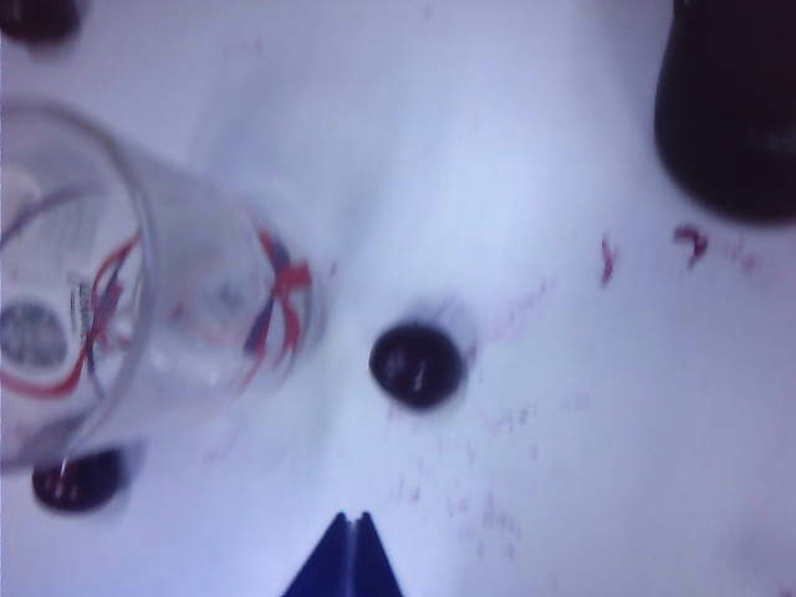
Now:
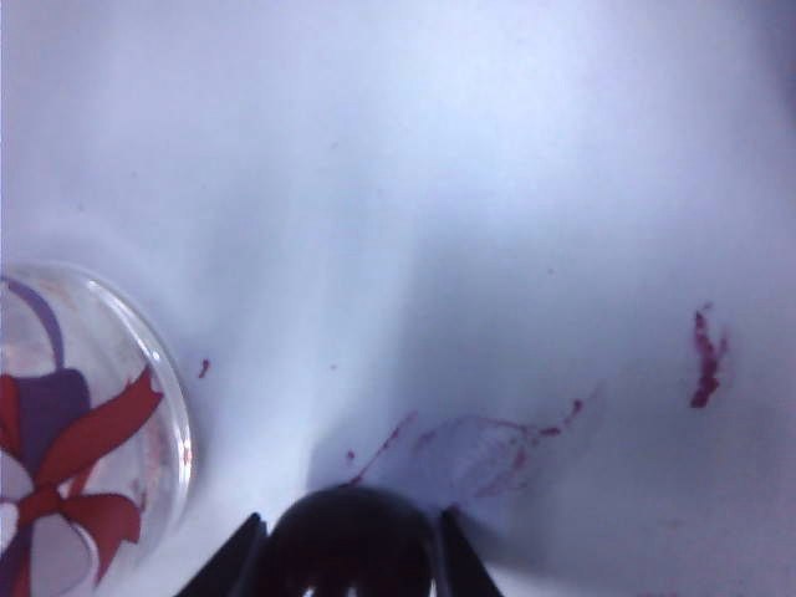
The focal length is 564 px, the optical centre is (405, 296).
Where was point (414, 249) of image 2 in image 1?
[463, 205]
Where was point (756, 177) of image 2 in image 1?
[630, 175]
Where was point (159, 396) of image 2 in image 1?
[310, 278]
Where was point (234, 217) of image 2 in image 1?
[363, 186]
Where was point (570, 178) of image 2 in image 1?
[544, 172]
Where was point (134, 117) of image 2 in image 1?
[313, 132]
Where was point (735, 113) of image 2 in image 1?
[621, 146]
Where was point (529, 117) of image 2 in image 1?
[525, 143]
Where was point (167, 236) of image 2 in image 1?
[322, 196]
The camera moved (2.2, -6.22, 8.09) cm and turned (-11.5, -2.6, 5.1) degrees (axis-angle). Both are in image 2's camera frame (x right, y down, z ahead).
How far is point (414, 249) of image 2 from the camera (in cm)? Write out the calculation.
Same point in image 1: (463, 205)
Lens distortion: small
Without the rotation = (463, 205) rotated by (11.5, 2.6, -5.1) degrees = (479, 76)
Disparity in y = 76 - 249 = -173 px
Pixels from centre = 76 - 296 = -220 px
Depth = (focal length × move down - pixels from centre × move ahead) / disparity = (564 × (-6.22) - (-220) × 8.09) / (-173) = (-3508.08 - (-1779.8)) / (-173) = -1728.28 / (-173) = 10.0 cm
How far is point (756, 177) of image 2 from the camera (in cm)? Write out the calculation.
Same point in image 1: (630, 175)
Lens distortion: small
Without the rotation = (630, 175) rotated by (11.5, 2.6, -5.1) degrees = (660, 22)
Disparity in y = 22 - 177 = -155 px
Pixels from centre = 22 - 296 = -274 px
Depth = (focal length × move down - pixels from centre × move ahead) / disparity = (564 × (-6.22) - (-274) × 8.09) / (-155) = (-3508.08 - (-2216.66)) / (-155) = -1291.42 / (-155) = 8.3 cm
